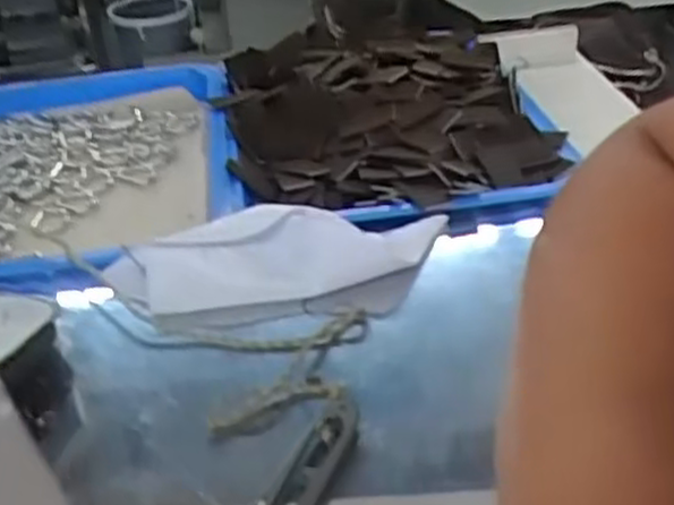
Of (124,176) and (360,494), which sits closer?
(360,494)

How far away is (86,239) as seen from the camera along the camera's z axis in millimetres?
560

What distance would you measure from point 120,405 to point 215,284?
89 mm

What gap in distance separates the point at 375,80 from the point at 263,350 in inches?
10.88

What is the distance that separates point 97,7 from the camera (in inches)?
98.14

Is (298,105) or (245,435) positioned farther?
(298,105)

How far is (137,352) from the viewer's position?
1.401ft

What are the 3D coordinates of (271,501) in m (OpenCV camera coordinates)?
(-0.025, 0.096, 0.338)

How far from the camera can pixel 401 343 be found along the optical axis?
0.417m

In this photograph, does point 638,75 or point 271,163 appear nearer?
point 271,163

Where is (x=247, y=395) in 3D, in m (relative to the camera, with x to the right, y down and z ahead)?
(-0.040, 0.064, 0.392)

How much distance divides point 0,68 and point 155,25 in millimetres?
564

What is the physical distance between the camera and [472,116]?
575 millimetres

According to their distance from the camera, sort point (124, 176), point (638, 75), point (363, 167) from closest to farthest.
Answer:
point (363, 167), point (124, 176), point (638, 75)

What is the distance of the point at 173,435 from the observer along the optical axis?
383 millimetres

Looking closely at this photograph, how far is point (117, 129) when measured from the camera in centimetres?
66.8

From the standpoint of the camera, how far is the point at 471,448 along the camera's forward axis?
0.373 m

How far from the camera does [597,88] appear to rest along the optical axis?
0.786m

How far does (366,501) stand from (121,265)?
0.665 ft

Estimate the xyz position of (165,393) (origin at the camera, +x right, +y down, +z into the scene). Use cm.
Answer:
(-7.9, 6.5, 40.2)

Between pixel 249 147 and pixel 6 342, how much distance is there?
0.234m

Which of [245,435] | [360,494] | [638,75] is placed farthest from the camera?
[638,75]

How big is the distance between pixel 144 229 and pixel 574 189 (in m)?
0.299
